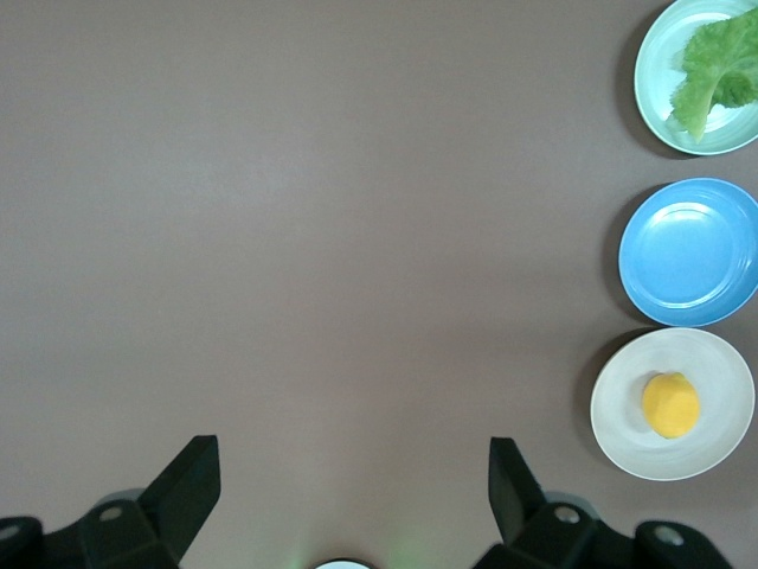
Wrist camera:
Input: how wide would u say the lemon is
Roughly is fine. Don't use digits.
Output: seventy-two millimetres
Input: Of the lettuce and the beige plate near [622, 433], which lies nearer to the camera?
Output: the lettuce
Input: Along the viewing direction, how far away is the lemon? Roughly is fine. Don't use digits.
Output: five hundred ninety-seven millimetres
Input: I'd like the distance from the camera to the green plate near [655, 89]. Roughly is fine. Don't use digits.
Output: five hundred seventy-nine millimetres
